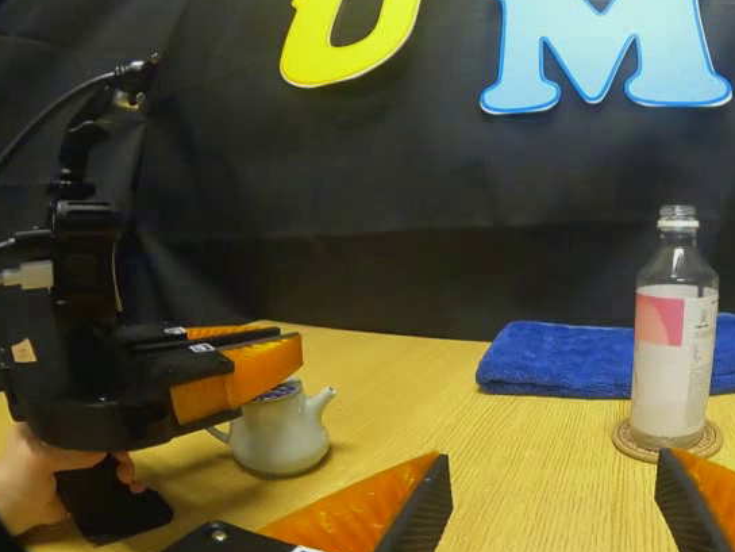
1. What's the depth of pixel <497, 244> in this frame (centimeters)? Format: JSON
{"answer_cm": 57}
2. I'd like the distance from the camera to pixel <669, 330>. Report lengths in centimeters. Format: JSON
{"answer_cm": 22}
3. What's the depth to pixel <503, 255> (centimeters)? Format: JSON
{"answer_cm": 57}
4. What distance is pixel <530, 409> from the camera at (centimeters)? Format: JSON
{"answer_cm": 36}
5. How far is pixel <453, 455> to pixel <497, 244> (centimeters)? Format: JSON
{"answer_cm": 36}
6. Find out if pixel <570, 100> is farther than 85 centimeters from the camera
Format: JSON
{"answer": false}
